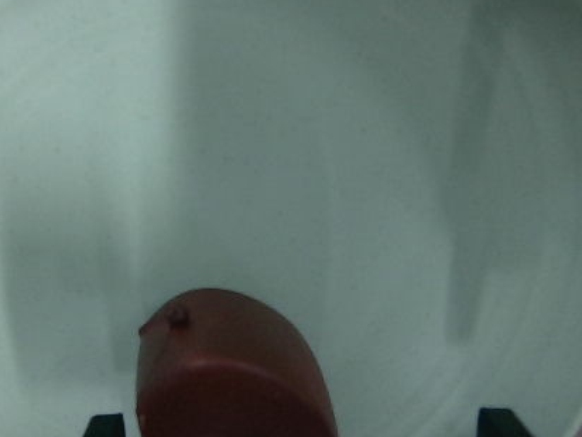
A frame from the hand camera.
Between point (x=182, y=410) and point (x=112, y=409), which is at greater depth?
point (x=112, y=409)
the depth at point (x=551, y=395)? A rough figure will do.
0.17 meters
What depth would a depth sensor at the camera report for point (x=61, y=51)? A rough figure will do.
0.14 meters
What's the distance from my viewpoint to point (x=74, y=395)? A rough figure will do.
0.16 meters
